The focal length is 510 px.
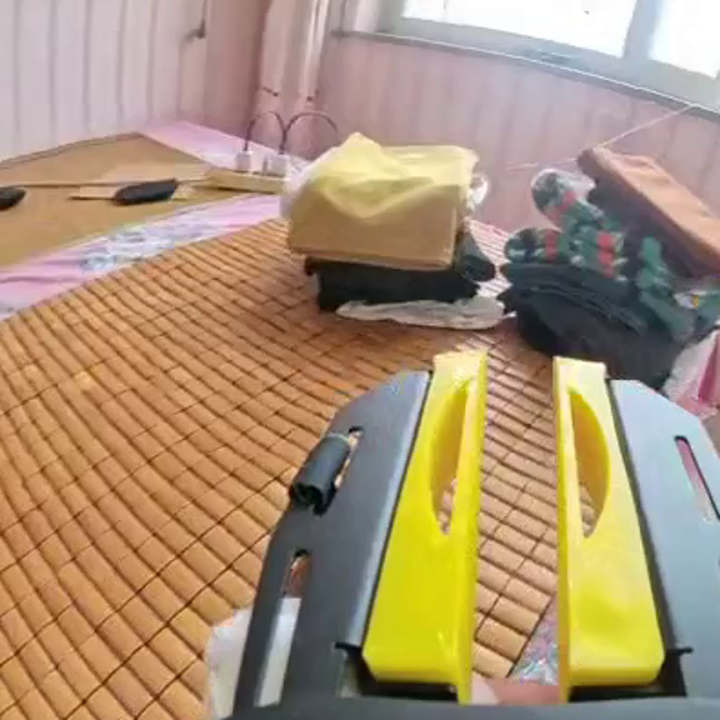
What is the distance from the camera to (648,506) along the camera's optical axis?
0.07m

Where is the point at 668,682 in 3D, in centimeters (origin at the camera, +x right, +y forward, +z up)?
(3.7, 5.1, -4.4)

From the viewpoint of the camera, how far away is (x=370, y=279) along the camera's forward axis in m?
0.63

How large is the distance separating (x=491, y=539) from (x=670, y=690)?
320 mm

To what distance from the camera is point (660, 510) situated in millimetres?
71

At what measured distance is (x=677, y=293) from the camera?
0.41 meters

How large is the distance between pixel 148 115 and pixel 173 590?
1.79 m

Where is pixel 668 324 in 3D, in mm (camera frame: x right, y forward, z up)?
(298, 435, 36)

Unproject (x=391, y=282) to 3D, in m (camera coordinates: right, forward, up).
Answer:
(0.037, 0.625, 0.094)

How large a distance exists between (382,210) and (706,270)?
0.36m

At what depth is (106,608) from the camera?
0.989ft

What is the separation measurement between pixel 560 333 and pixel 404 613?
504 millimetres

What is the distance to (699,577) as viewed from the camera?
60mm

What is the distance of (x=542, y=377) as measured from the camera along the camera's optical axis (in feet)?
1.69

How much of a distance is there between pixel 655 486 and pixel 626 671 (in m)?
0.03

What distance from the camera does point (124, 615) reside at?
29.9 cm

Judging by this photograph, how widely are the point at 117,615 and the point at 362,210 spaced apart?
46.2 cm

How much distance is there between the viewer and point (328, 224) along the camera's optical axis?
598mm
